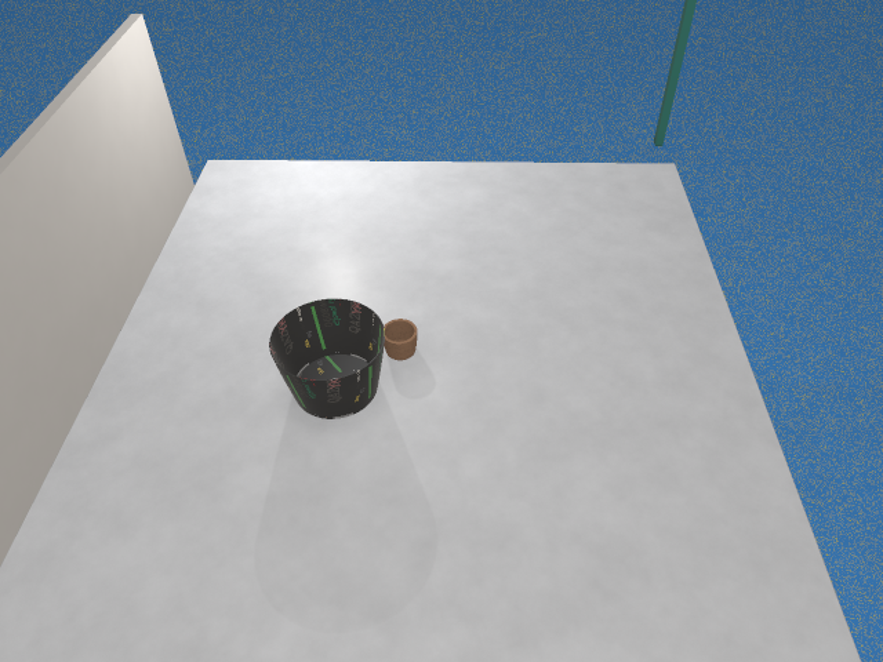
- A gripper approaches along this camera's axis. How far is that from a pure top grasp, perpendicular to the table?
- approx. 45 degrees
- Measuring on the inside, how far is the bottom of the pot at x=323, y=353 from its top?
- approx. 100 mm
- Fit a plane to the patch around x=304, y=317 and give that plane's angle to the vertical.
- approx. 9 degrees
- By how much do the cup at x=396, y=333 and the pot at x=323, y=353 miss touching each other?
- approx. 22 mm
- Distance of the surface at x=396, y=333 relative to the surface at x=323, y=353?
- approx. 118 mm
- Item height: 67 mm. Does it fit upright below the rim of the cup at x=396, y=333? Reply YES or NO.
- NO
